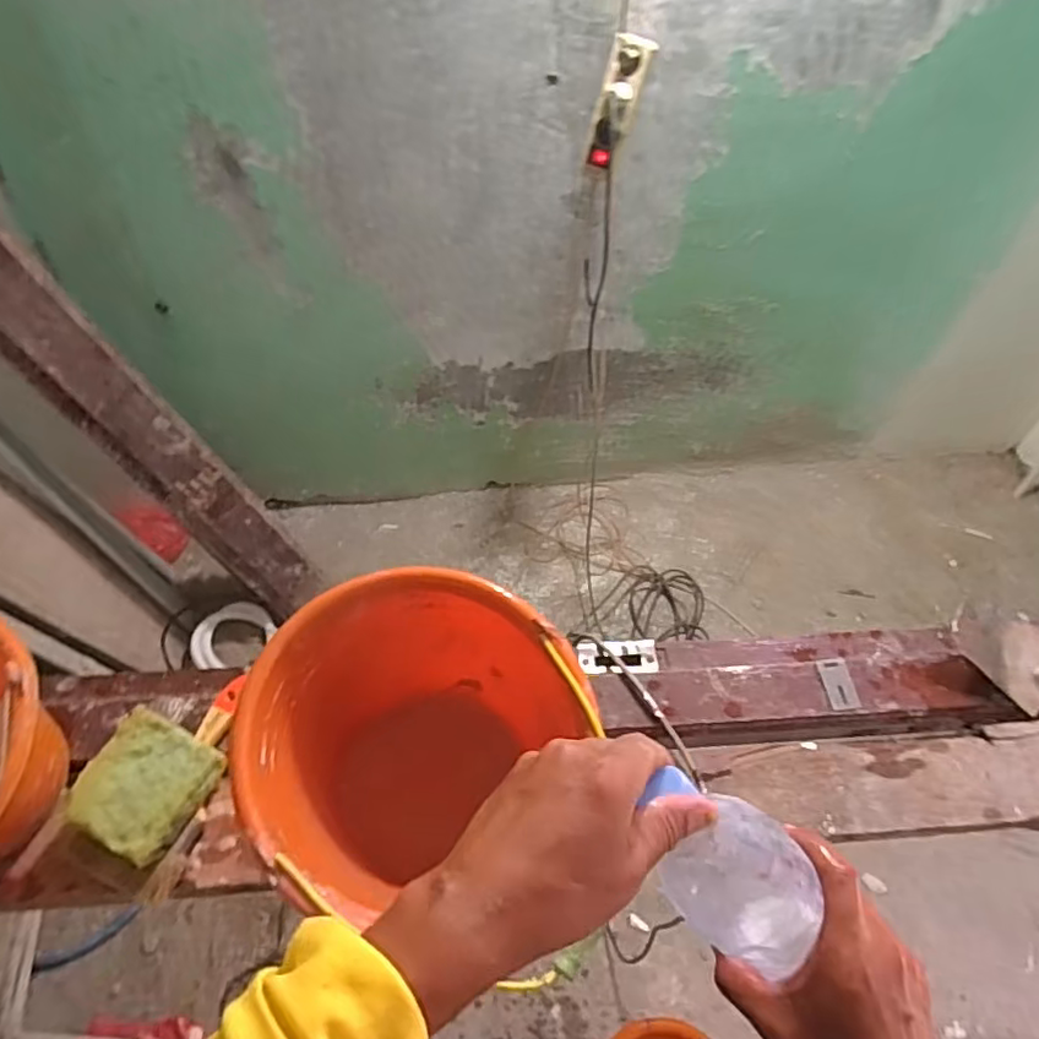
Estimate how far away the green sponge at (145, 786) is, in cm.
66.7
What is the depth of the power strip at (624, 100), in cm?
102.2
